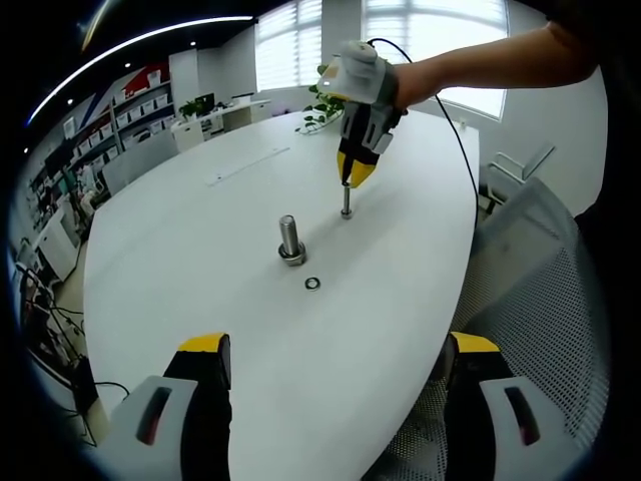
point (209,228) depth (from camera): 34.0 centimetres
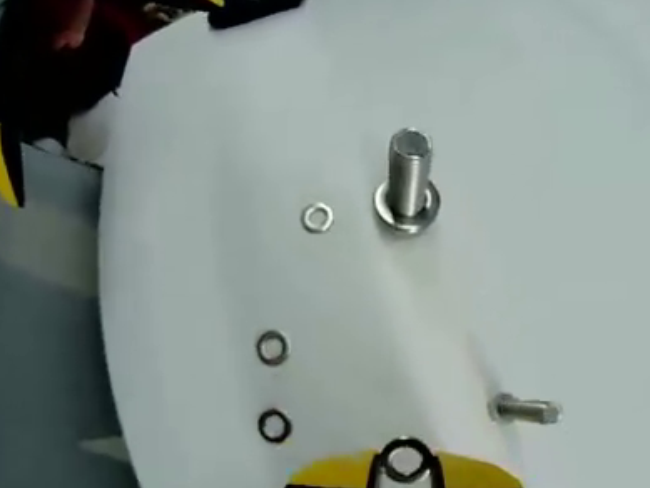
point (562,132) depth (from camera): 21.6 centimetres
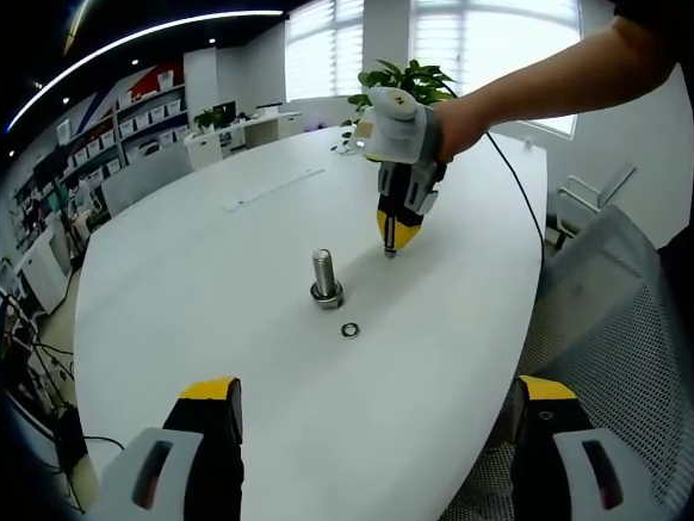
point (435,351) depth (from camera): 23.1 centimetres
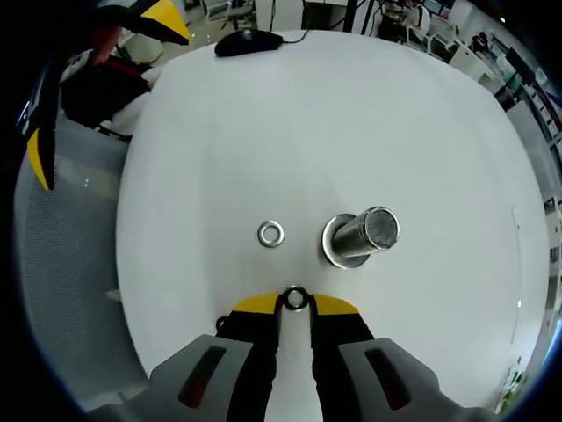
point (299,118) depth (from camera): 16.3 centimetres
